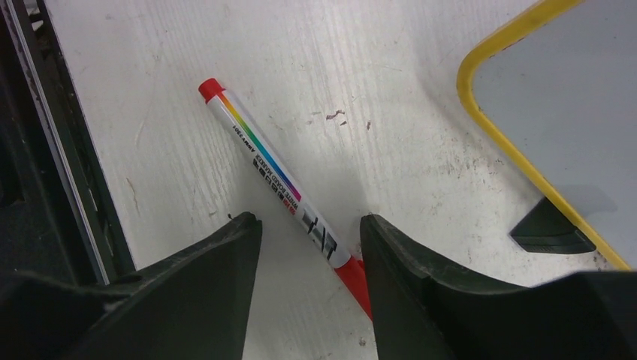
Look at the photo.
**Question:** which of the spot at (218,299) and the spot at (466,176) does the camera see from farther away
Return JSON.
**Answer:** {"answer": "spot at (466,176)"}

**Question:** Camera-to-marker at (277,180) range? Use mm. Return JSON.
**Answer:** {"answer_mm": 148}

**Question:** Where along the depth axis is the spot at (333,136), counting from the camera? Use mm. Return JSON.
**Answer:** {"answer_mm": 151}

**Question:** Are the camera and the spot at (64,199) less than 61 mm apart? Return JSON.
**Answer:** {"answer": false}

